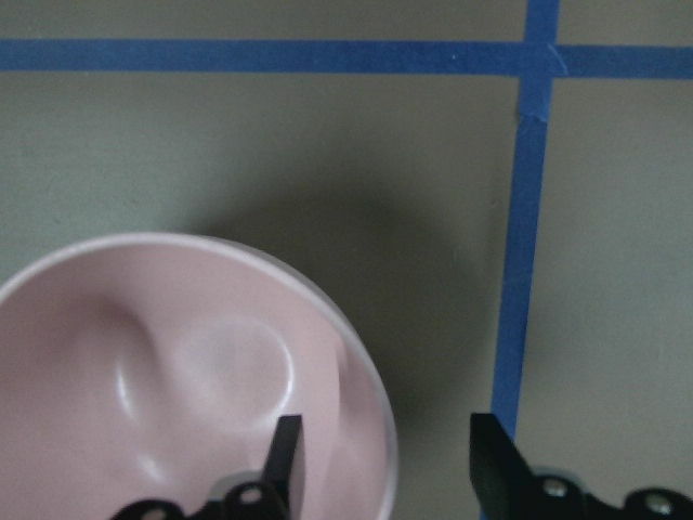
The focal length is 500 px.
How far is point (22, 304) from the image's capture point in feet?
0.442

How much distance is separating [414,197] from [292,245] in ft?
0.146

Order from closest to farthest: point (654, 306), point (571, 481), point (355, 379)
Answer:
point (571, 481)
point (355, 379)
point (654, 306)

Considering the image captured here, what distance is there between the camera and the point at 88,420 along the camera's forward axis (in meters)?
0.167

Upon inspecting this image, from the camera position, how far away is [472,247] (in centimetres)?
17.1

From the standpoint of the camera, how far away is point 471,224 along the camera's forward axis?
0.169 meters

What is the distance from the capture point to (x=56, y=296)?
14.4 cm

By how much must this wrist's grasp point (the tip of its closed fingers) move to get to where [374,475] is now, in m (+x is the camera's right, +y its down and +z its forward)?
(-0.006, -0.008, -0.043)

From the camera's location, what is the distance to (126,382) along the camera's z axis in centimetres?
17.6

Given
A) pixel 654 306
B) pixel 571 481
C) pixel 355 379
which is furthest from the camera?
pixel 654 306

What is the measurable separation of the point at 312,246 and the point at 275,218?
0.052ft

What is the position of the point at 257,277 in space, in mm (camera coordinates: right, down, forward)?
(-30, 5, 164)

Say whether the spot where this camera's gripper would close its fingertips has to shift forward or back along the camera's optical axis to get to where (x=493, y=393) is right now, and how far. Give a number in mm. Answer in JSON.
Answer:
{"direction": "forward", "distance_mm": 21}

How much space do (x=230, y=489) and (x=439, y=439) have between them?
9.8cm

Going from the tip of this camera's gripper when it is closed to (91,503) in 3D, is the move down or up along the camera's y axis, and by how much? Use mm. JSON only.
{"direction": "down", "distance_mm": 20}

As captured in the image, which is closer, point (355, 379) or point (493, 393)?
point (355, 379)

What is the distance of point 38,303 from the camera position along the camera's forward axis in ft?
0.458

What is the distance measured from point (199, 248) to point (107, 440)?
0.078 meters

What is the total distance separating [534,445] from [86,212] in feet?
0.595

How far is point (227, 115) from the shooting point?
0.166m

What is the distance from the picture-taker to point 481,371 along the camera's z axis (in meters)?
0.180

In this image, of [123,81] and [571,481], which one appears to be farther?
[123,81]

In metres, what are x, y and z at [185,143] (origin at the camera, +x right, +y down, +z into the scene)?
(-0.054, -0.040, 0.168)

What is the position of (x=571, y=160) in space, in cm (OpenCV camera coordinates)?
(7.3, -3.3, 16.3)

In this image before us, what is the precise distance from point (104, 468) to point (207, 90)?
0.130 metres

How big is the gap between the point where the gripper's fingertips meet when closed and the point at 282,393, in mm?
42

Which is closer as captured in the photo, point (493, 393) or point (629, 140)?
point (629, 140)
